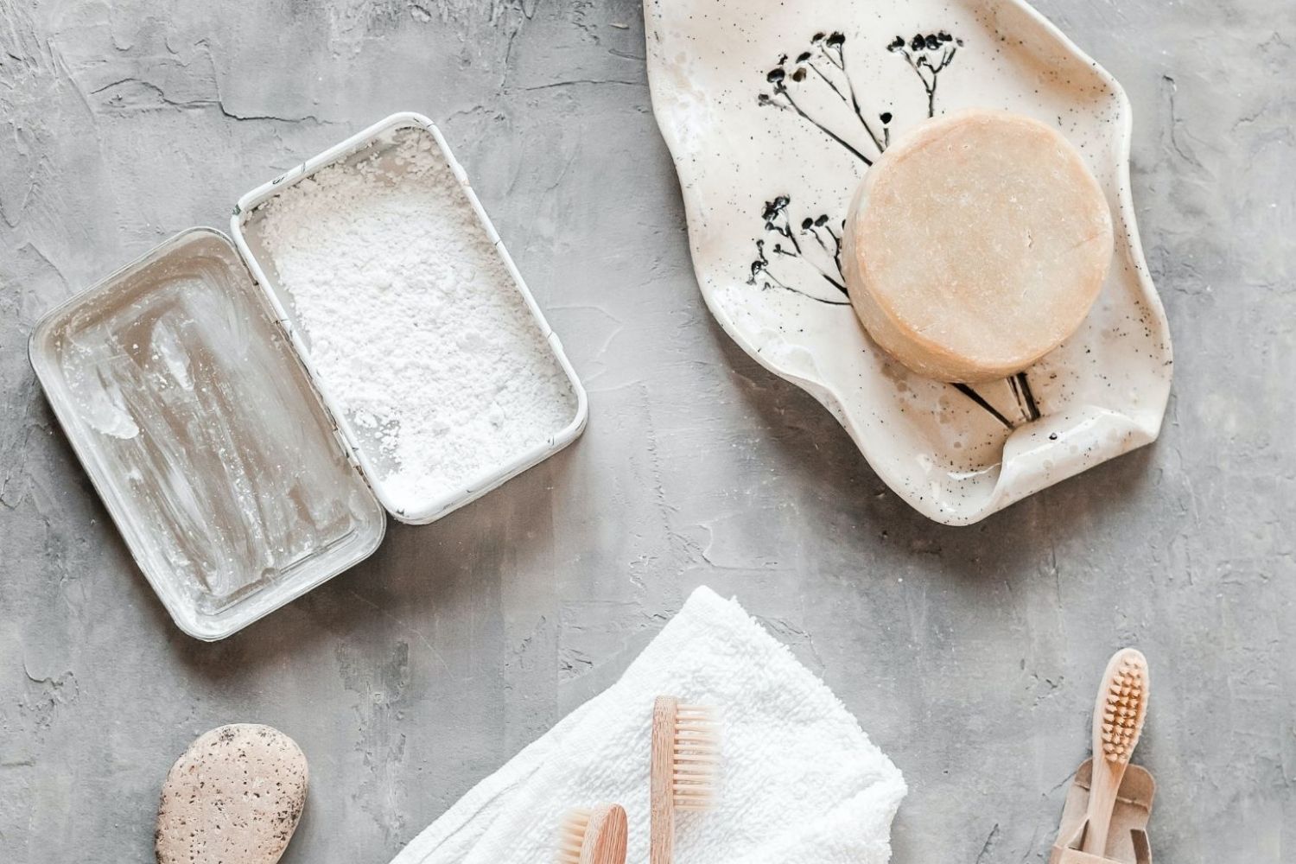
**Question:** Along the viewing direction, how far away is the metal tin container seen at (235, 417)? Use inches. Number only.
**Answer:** 14.5

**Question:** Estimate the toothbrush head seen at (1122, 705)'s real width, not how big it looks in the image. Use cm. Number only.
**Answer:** 1.2

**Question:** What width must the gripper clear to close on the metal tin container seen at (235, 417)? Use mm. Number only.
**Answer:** 92

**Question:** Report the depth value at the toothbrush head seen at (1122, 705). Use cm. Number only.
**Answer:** 37.1

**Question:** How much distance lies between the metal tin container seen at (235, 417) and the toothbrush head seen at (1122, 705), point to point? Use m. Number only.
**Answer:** 0.230

